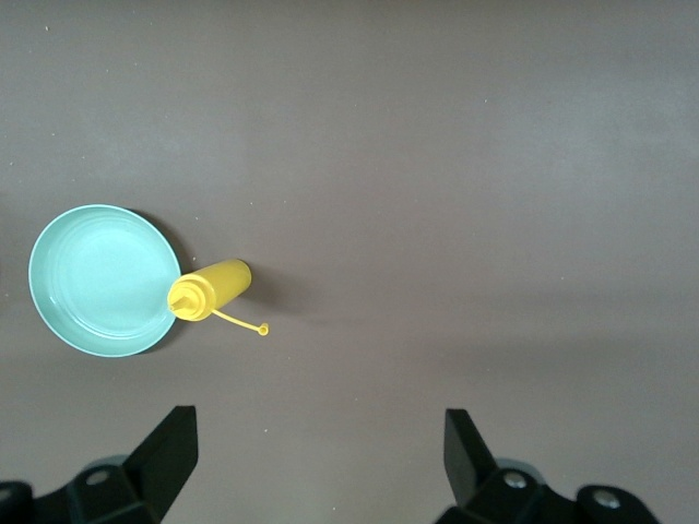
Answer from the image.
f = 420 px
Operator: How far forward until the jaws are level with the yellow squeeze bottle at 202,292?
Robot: 0.24 metres.
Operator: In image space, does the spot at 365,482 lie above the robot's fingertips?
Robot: No.
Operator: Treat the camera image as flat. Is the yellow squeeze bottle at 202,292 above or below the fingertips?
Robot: Above.
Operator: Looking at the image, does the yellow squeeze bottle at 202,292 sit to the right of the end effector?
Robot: No.
